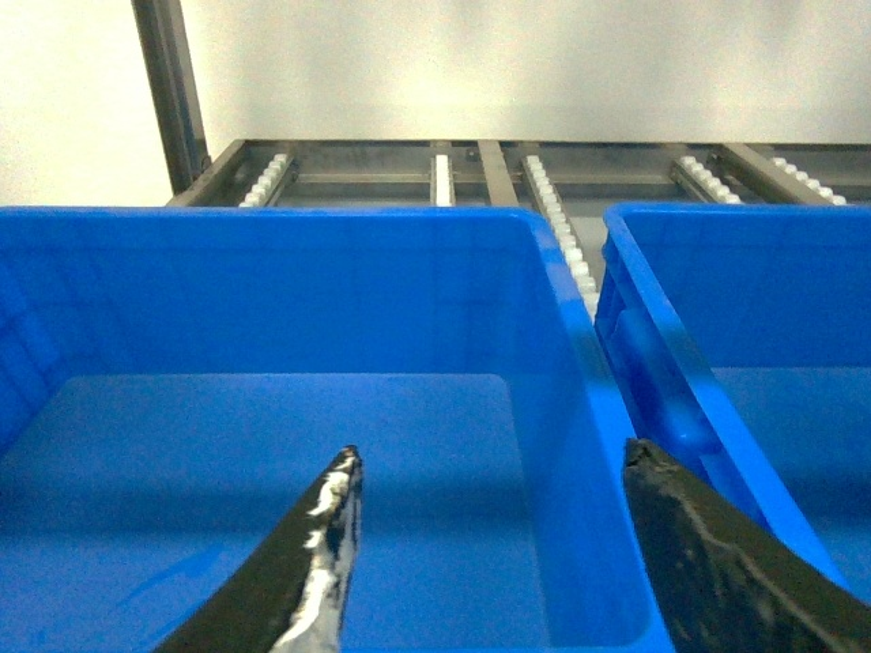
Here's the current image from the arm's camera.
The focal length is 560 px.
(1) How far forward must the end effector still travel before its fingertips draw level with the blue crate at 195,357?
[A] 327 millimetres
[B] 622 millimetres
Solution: A
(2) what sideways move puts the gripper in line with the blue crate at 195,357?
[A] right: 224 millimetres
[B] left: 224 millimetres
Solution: B
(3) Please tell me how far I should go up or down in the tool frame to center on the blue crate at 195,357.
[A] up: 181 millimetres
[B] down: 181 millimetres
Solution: B
